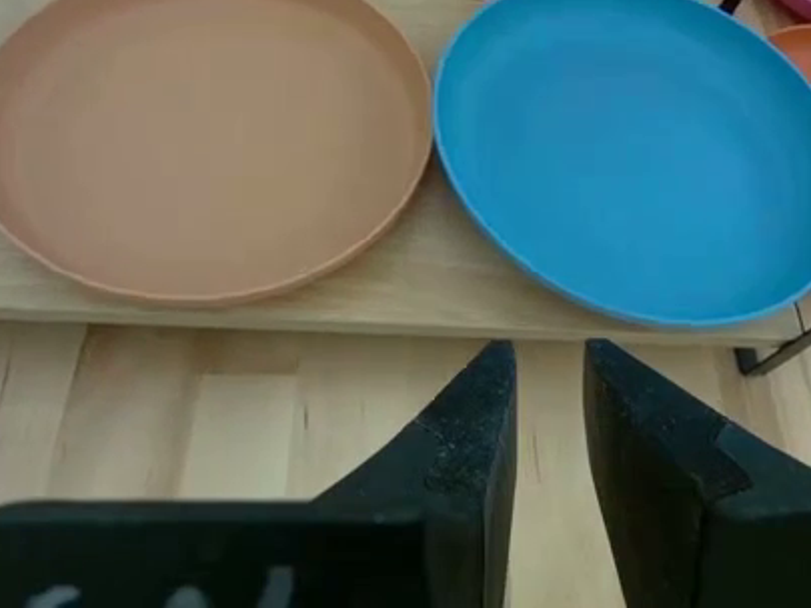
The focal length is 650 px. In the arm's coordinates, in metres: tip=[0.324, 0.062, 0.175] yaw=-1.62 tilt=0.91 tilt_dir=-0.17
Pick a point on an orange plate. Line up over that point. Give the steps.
Orange plate: pixel (199, 131)
Where the gripper would land: (447, 527)
Error right in the picture ≈ -0.122 m
Error up in the picture ≈ 0.151 m
Picture right, in the arm's axes = (cos(yaw), sin(yaw)) = (cos(-1.62), sin(-1.62)) = (-0.049, -0.999)
Picture up, in the arm's axes = (-sin(yaw), cos(yaw)) = (0.999, -0.049)
Move = error right × picture right + error up × picture up = -0.122 × (-0.049, -0.999) + 0.151 × (0.999, -0.049) = (0.157, 0.114) m
Goal = tip + move = (0.324, 0.062) + (0.157, 0.114) = (0.481, 0.176) m
Distance to move = √(0.157² + 0.114²) = 0.194 m
Lined up to begin with (within 0.02 m)? 0.194 ≥ 0.02, so no
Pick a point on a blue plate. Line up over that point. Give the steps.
Blue plate: pixel (643, 149)
Where the gripper would land: (447, 527)
Error right in the picture ≈ 0.084 m
Error up in the picture ≈ 0.166 m
Picture right, in the arm's axes = (cos(yaw), sin(yaw)) = (cos(-1.62), sin(-1.62)) = (-0.049, -0.999)
Picture up, in the arm's axes = (-sin(yaw), cos(yaw)) = (0.999, -0.049)
Move = error right × picture right + error up × picture up = 0.084 × (-0.049, -0.999) + 0.166 × (0.999, -0.049) = (0.162, -0.092) m
Goal = tip + move = (0.324, 0.062) + (0.162, -0.092) = (0.486, -0.030) m
Distance to move = √(0.162² + (-0.092)²) = 0.186 m
Lined up to begin with (within 0.02 m)? 0.186 ≥ 0.02, so no
